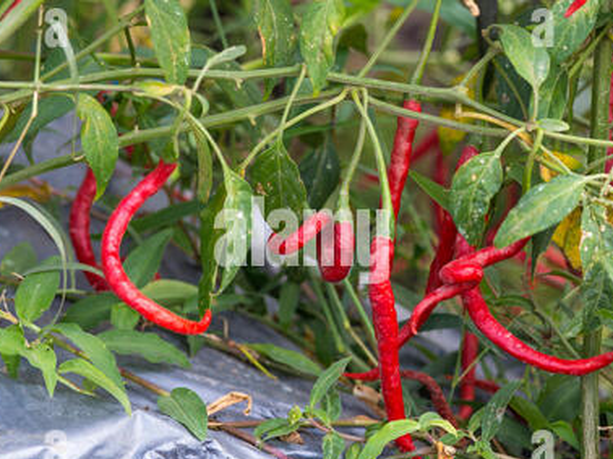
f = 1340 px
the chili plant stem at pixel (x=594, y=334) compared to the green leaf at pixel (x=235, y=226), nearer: green leaf
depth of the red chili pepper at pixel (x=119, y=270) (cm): 76.5
